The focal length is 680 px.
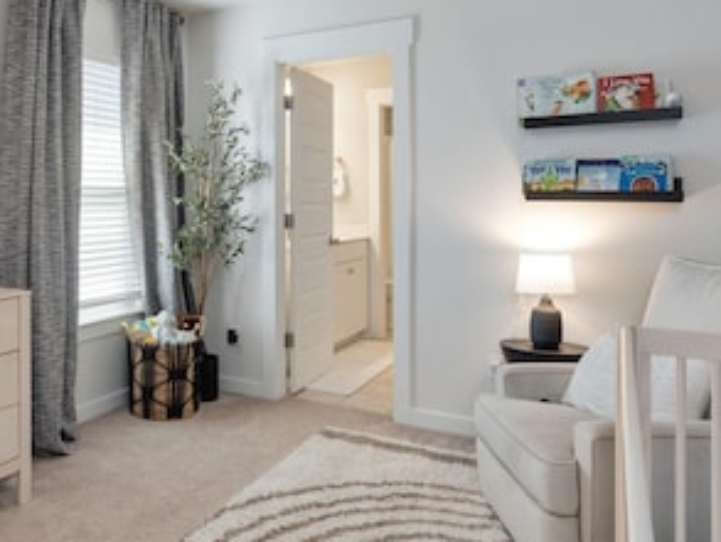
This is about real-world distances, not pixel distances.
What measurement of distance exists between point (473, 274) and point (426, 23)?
131 cm

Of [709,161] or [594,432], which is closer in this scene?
[594,432]

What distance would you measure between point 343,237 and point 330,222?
1093 millimetres

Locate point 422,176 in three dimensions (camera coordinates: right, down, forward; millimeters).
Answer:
(291, -506, 3705)

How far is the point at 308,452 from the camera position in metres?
3.31

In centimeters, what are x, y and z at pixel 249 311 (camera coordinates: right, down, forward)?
(-70, 24, 421)

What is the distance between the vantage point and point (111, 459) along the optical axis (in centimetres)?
306

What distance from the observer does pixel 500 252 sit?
3.62m

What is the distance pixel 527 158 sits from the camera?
3518 millimetres

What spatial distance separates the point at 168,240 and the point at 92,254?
50 centimetres

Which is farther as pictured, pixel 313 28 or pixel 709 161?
pixel 313 28

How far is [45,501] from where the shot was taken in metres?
2.60

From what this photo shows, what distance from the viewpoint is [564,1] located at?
339cm

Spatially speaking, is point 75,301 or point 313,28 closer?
point 75,301

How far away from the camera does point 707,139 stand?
3263 mm

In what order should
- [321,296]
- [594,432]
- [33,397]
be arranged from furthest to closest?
1. [321,296]
2. [33,397]
3. [594,432]

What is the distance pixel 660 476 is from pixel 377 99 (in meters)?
4.44

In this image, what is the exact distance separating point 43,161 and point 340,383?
2499 millimetres

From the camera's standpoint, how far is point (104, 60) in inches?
137

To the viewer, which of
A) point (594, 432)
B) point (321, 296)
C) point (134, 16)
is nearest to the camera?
point (594, 432)

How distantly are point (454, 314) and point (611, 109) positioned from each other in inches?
47.6

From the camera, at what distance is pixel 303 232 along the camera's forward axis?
14.3 ft

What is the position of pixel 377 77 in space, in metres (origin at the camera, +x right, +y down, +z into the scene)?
(0.12, -1.69, 6.01)
